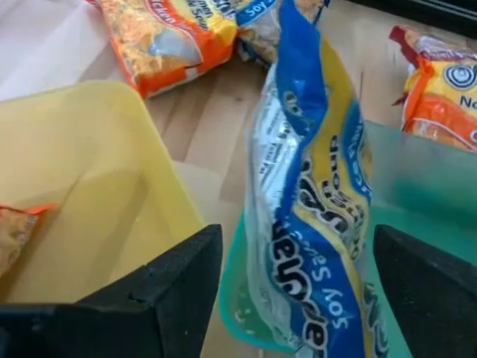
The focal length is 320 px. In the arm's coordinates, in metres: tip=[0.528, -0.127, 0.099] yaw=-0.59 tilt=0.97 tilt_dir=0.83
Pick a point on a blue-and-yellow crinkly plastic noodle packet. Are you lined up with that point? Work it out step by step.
Blue-and-yellow crinkly plastic noodle packet: pixel (308, 195)
Going straight down, the gripper lands at: (299, 238)
Gap right in the picture: about -0.001 m
Gap up in the picture: about 0.007 m
Picture right, in the arm's axes = (cos(yaw), sin(yaw)) = (cos(-0.59), sin(-0.59)) = (0.831, -0.556)
Picture up, in the arm's axes = (-sin(yaw), cos(yaw)) = (0.556, 0.831)
Move = gap right * picture right + gap up * picture up = -0.001 * (0.831, -0.556) + 0.007 * (0.556, 0.831) = (0.003, 0.006) m
Goal = tip + move = (0.528, -0.127) + (0.003, 0.006) = (0.531, -0.121) m
Length of the move = sqrt(0.003^2 + 0.006^2) = 0.007 m
Lined up (within 0.02 m)? 0.007 < 0.02, so yes
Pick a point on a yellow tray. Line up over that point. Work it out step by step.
Yellow tray: pixel (63, 147)
Going straight down, the gripper lands at: (299, 238)
Gap right in the picture: about -0.133 m
Gap up in the picture: about 0.094 m
Picture right, in the arm's axes = (cos(yaw), sin(yaw)) = (cos(-0.59), sin(-0.59)) = (0.831, -0.556)
Picture up, in the arm's axes = (-sin(yaw), cos(yaw)) = (0.556, 0.831)
Move = gap right * picture right + gap up * picture up = -0.133 * (0.831, -0.556) + 0.094 * (0.556, 0.831) = (-0.058, 0.152) m
Goal = tip + move = (0.528, -0.127) + (-0.058, 0.152) = (0.470, 0.025) m
Length of the move = sqrt((-0.058)^2 + 0.152^2) = 0.163 m
Already lined up (within 0.02 m)? 0.163 >= 0.02, so no
